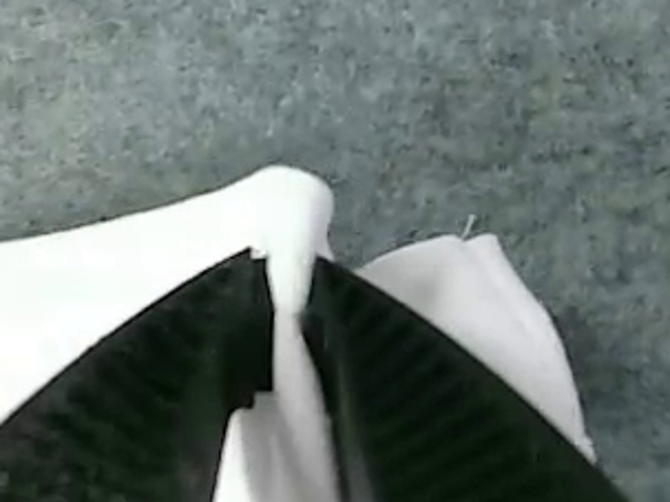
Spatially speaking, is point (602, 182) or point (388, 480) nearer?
point (388, 480)

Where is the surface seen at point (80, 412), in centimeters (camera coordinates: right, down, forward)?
(-2.5, 1.6, 10.3)

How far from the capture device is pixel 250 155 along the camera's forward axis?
17.9 centimetres

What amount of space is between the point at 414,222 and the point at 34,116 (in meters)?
0.072

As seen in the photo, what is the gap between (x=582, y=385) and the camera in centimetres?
17.0

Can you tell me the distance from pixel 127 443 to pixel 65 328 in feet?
0.235

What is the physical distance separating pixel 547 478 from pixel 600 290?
0.081m

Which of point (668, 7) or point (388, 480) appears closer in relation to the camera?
point (388, 480)

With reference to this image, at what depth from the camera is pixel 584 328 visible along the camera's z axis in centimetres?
17.0

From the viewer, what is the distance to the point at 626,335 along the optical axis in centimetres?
17.0

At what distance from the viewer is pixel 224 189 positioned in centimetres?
17.0

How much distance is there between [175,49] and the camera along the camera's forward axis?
0.181m

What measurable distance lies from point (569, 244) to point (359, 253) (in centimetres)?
3.6

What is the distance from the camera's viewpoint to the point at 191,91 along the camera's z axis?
0.591ft

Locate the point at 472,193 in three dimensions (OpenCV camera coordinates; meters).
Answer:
(0.024, -0.010, 0.174)

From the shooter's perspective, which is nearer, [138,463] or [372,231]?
[138,463]

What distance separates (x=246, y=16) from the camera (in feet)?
0.589

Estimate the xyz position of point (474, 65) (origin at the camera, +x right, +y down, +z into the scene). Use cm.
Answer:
(2.5, -3.3, 17.4)

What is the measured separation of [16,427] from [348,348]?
3.7 centimetres

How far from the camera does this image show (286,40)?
0.178 metres
